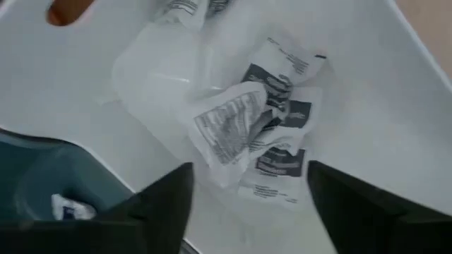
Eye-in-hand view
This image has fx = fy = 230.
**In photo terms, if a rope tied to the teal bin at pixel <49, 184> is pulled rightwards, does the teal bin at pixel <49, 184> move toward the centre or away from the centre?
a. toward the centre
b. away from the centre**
a.

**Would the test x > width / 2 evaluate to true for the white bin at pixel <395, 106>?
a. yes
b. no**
a.

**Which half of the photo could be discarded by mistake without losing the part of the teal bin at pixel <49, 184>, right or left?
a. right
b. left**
a.

